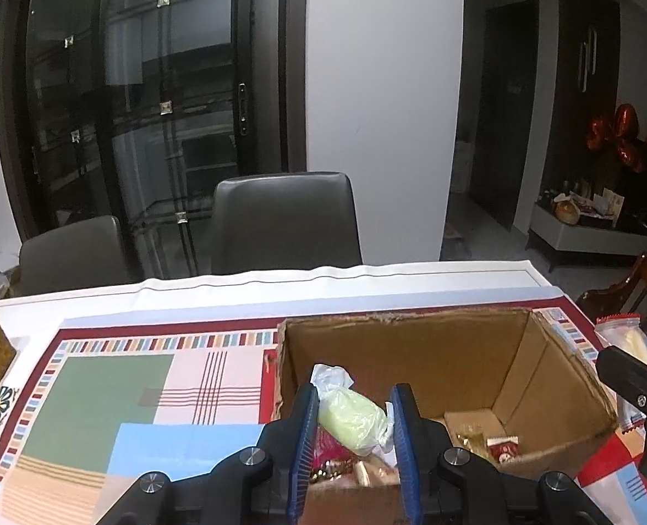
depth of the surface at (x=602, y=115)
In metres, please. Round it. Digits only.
1.72
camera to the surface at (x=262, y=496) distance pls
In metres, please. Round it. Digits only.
0.06
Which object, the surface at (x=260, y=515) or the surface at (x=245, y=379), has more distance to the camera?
surface at (x=245, y=379)
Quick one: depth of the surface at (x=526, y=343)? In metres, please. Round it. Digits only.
0.27
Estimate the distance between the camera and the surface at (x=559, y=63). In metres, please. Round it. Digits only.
1.63
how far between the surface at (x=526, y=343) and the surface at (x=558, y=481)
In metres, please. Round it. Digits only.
0.27
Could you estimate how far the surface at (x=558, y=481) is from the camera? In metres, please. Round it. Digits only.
0.05
